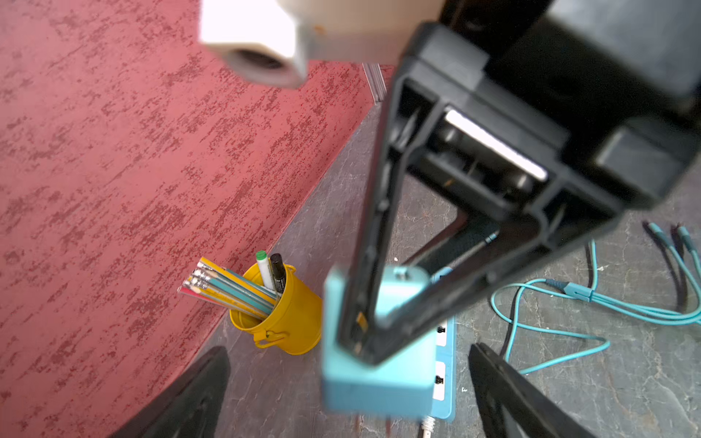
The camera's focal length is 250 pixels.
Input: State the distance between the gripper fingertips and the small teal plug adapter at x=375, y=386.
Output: approx. 17 mm
